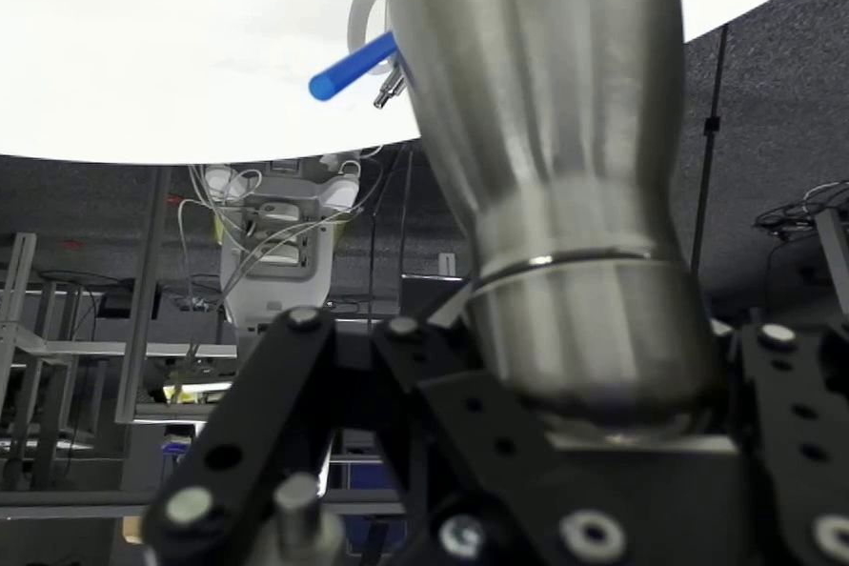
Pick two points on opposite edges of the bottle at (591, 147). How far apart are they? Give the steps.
Actual span ≈ 4.6 cm
Opposite edges: (433, 166), (677, 138)
Apparent span = sqrt((677 - 433)^2 + (166 - 138)^2) = 246 px
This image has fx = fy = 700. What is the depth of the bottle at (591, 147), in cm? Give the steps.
Distance = focal length * actual span / apparent span = 700 * 4.6 / 246 = 13.1 cm
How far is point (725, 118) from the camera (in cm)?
233.0
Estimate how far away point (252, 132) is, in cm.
68.9
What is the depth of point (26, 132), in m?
0.684
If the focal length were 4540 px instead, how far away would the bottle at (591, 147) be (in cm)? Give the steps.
Distance = focal length * actual span / apparent span = 4540 * 4.6 / 246 = 84.9 cm
